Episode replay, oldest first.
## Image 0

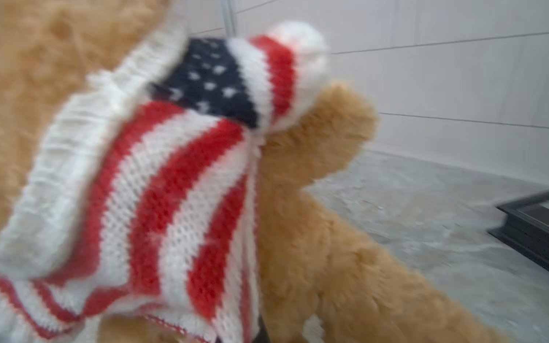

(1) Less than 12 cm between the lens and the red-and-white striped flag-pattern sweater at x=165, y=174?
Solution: Yes
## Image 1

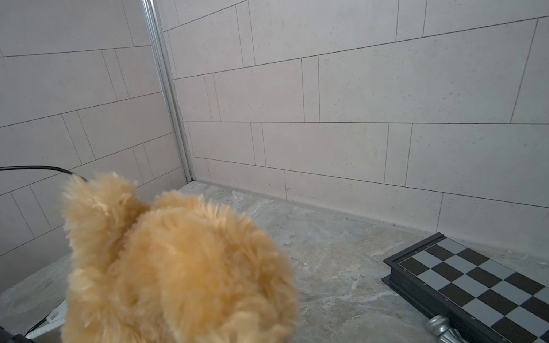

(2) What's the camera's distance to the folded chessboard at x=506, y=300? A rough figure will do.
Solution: Around 35 cm
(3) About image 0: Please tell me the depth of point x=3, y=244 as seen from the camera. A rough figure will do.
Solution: Around 5 cm
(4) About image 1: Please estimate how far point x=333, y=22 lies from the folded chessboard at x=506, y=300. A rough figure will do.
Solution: Around 47 cm
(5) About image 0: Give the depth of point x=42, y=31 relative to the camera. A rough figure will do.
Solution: Around 6 cm
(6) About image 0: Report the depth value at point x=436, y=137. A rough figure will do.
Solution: Around 54 cm
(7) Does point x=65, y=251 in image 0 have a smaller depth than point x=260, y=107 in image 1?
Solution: Yes
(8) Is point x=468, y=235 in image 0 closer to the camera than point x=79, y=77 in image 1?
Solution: Yes
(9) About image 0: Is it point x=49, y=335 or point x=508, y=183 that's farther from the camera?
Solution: Point x=508, y=183
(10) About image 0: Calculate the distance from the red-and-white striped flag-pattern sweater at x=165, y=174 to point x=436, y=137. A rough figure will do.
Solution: Around 59 cm
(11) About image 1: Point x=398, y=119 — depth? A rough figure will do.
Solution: Around 51 cm
